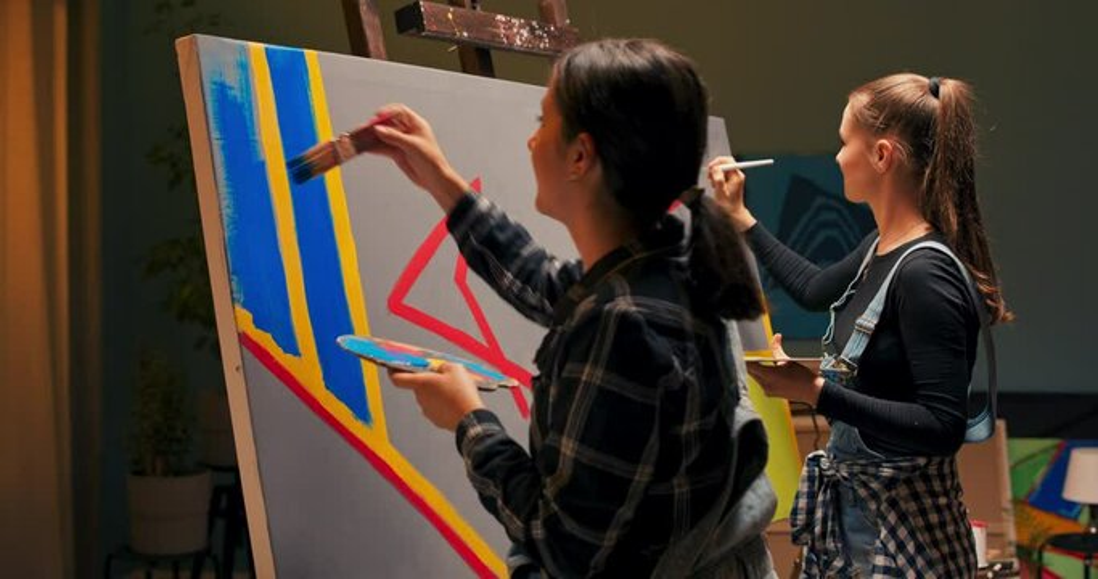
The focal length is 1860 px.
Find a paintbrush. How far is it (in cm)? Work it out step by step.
Location: (336, 150)
Edges: (290, 176), (393, 116)
Span in pixels = sqrt((393 - 290)**2 + (176 - 116)**2) = 119 px
Physical span ~ 19.7 cm
Distance from the camera = focal length * physical span / span in pixels = 1860 * 19.7 / 119 = 307.9 cm
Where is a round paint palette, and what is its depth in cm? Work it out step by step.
Location: (420, 359)
Edges: (336, 340), (516, 381)
Span in pixels = sqrt((516 - 336)**2 + (381 - 340)**2) = 185 px
Physical span ~ 27.7 cm
Distance from the camera = focal length * physical span / span in pixels = 1860 * 27.7 / 185 = 278.5 cm
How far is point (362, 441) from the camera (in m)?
3.108
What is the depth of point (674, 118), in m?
2.496
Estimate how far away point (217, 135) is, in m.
3.000
